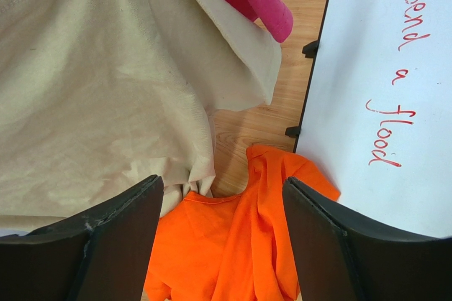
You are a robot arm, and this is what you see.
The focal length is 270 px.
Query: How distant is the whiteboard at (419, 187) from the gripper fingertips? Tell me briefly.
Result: The straight-line distance between the gripper tips and the whiteboard at (419, 187) is 0.225 m.
